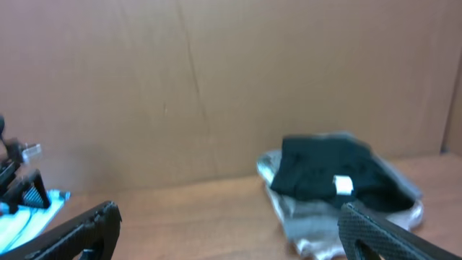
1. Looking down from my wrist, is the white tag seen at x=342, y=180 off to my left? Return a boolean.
false
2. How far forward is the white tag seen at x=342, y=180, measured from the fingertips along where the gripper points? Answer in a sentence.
Depth-wise, along the approach, the white tag seen at x=342, y=180 lies in front of the fingers by 291 mm.
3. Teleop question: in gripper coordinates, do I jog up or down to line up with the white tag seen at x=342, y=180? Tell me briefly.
Shift down.
